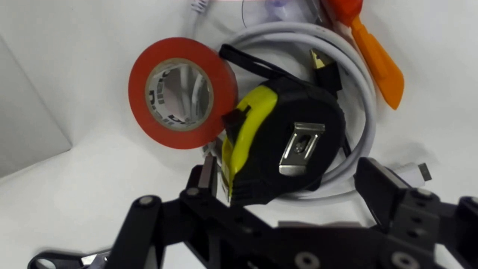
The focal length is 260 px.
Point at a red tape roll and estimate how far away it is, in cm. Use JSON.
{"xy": [174, 50], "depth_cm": 14.5}
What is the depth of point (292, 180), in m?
0.149
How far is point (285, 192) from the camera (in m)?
0.152
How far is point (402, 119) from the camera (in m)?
0.172
